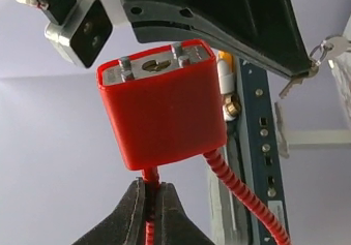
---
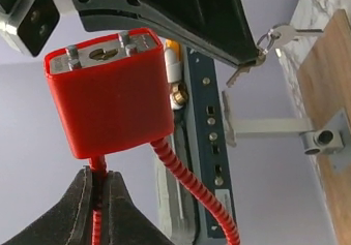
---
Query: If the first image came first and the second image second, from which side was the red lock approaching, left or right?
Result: right
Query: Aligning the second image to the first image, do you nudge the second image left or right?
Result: right
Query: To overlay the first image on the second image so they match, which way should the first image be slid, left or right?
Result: left
